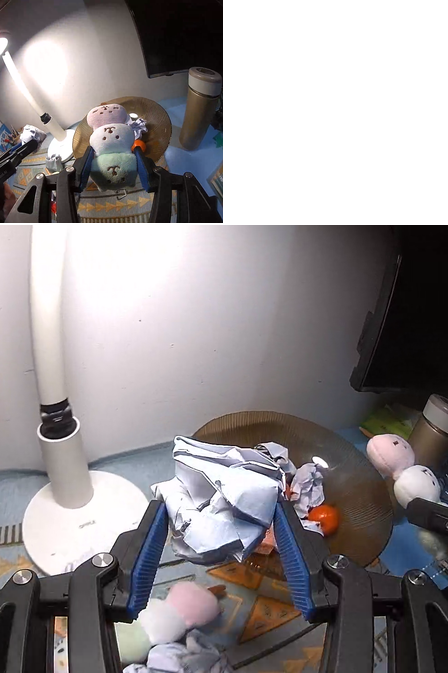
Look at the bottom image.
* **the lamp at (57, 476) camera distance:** 10.0 in
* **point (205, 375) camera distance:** 14.0 in
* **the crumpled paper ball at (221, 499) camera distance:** 4.3 in
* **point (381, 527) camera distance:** 11.2 in
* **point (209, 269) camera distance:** 10.5 in
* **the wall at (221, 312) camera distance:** 12.1 in
